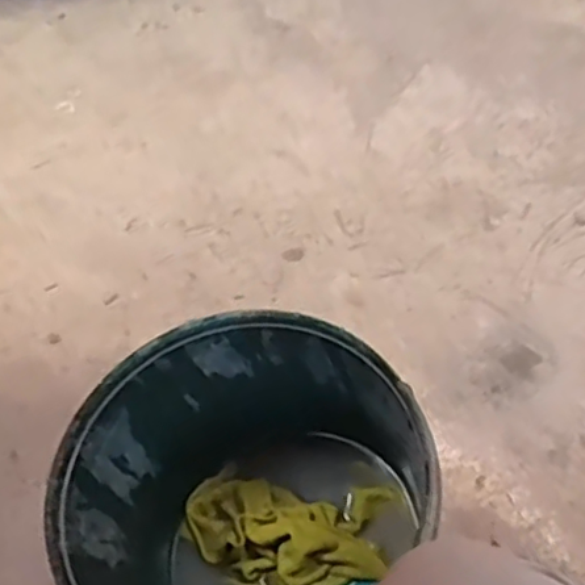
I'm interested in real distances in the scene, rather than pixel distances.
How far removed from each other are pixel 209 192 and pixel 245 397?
45.1 centimetres

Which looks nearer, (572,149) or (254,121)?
(572,149)

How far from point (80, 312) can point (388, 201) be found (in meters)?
0.461

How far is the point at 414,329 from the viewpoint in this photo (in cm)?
99.1

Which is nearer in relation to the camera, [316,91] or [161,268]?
[161,268]

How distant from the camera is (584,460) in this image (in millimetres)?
855

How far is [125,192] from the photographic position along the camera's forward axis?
121.4cm

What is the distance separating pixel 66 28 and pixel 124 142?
0.944 ft

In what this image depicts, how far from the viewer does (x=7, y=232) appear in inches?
47.88

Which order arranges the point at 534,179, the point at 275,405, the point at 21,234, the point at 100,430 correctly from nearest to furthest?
the point at 100,430
the point at 275,405
the point at 534,179
the point at 21,234

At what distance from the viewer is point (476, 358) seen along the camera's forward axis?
94.8 cm

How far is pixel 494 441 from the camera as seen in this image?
88.8cm

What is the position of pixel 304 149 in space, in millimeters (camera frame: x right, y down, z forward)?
(24, -218, 1195)

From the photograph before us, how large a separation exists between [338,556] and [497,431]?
0.273m

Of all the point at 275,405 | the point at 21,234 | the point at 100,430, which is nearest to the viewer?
the point at 100,430

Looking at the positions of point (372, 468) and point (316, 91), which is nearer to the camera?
point (372, 468)

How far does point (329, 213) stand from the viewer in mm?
1120

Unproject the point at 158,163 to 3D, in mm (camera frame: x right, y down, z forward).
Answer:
(-197, -193, 1229)

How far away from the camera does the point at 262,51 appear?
131.1 centimetres

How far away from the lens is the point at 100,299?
1.117 metres

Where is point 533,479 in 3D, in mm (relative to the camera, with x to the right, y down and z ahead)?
(291, 226, 856)

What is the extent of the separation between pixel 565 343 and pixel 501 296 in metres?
0.111

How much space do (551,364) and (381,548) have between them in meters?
0.352
